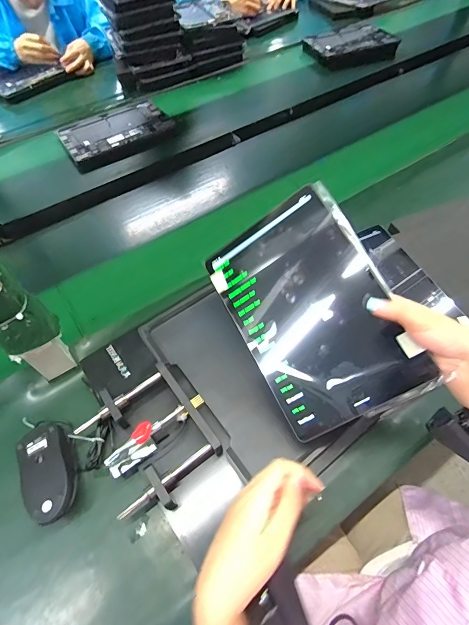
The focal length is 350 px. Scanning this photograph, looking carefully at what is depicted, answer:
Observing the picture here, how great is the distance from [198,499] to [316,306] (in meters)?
0.264

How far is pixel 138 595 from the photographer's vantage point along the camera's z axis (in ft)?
1.226

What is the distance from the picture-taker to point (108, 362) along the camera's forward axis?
1.628 ft

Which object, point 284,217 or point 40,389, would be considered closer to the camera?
point 284,217

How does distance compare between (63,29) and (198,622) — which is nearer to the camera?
(198,622)

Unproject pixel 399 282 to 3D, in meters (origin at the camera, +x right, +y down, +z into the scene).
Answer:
(0.260, -0.048, 0.551)

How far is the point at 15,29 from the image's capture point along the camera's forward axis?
110.7 cm

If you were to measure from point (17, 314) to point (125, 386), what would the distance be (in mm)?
166

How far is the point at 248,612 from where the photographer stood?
27.6 cm

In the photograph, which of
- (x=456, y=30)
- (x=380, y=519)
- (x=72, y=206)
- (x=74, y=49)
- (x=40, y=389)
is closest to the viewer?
(x=40, y=389)

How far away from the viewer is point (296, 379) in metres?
0.404

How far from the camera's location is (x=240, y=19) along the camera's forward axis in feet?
3.249

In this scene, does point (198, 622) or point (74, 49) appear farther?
point (74, 49)

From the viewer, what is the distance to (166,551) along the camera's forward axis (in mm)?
391

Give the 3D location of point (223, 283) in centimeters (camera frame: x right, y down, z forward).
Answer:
(-1.4, -3.8, 45.0)

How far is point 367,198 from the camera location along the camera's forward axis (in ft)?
2.198

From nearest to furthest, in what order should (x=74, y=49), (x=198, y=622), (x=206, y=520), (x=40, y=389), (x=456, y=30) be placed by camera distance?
1. (x=198, y=622)
2. (x=206, y=520)
3. (x=40, y=389)
4. (x=74, y=49)
5. (x=456, y=30)

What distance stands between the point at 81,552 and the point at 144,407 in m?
0.169

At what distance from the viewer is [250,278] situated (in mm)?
437

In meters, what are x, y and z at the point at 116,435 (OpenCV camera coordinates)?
(-0.150, 0.156, 0.444)

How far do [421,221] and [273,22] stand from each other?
1.113 m

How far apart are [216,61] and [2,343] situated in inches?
40.54

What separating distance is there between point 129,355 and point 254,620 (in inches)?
13.00
